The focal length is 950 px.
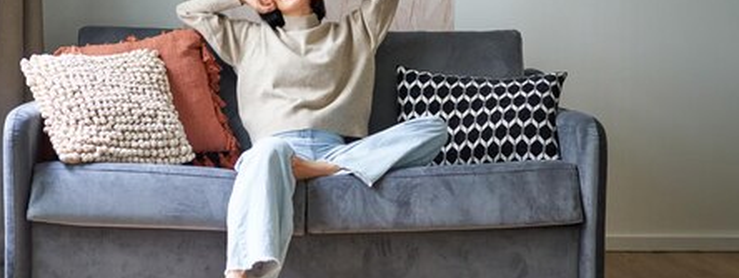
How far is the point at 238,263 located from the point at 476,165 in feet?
2.12

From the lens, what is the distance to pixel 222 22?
9.30ft

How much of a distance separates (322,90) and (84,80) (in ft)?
2.21

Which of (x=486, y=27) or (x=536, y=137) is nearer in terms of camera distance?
(x=536, y=137)

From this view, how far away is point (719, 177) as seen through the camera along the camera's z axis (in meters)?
3.51

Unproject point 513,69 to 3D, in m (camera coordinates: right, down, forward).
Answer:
(0.45, -0.22, 3.01)

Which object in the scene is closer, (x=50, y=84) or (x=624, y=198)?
(x=50, y=84)

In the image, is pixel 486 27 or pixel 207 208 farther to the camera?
pixel 486 27

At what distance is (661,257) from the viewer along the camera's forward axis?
338 cm

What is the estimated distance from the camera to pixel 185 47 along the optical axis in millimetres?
2790

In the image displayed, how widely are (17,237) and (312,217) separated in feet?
2.37

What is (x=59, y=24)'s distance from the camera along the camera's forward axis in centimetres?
325

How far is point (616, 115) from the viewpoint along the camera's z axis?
3462 mm

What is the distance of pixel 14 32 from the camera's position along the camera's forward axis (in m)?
2.66

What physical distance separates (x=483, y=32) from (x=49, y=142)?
4.54 feet

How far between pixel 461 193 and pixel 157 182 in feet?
2.43

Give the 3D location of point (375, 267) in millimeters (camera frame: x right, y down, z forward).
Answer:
(14, 319, 2382)

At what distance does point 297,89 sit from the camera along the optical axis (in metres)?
2.75

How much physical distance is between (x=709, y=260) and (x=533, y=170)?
1.26 m

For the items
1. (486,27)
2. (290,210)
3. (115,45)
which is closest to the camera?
(290,210)

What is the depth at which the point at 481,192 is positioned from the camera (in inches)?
92.1

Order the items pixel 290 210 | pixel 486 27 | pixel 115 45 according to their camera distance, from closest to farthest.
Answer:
pixel 290 210
pixel 115 45
pixel 486 27

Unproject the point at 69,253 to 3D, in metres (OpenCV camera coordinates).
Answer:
(-0.74, 0.28, 2.33)
